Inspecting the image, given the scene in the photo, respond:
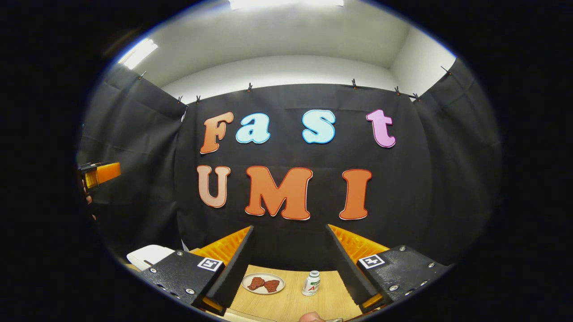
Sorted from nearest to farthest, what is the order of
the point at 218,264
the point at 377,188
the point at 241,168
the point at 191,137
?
1. the point at 218,264
2. the point at 377,188
3. the point at 241,168
4. the point at 191,137

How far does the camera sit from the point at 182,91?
1119mm

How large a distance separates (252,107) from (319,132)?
1.601 ft

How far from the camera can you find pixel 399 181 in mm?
637

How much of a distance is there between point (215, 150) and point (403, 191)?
1211mm

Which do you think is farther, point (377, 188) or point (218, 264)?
point (377, 188)

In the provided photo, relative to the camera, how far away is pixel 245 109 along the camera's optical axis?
2.902ft

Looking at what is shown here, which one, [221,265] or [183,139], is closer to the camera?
[221,265]

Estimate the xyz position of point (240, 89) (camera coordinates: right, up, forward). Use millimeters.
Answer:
(-386, 692, 973)

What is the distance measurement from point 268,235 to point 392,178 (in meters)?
0.80

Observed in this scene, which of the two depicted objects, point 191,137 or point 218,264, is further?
point 191,137

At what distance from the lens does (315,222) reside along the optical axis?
0.69 metres

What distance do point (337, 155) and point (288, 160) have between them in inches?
10.40

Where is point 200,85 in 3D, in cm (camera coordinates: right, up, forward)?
(-92.7, 95.6, 109.2)

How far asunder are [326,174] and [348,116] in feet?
1.35

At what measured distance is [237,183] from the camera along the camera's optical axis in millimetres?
791

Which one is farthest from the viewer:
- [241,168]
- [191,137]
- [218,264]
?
[191,137]

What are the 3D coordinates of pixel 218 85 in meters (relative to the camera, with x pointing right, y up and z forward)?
(-0.660, 0.857, 1.047)

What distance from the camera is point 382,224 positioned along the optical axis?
2.024ft

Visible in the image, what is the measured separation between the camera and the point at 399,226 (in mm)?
581

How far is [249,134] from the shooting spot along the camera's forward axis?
0.84m

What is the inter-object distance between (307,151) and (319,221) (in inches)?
17.02

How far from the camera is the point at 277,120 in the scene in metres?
0.82
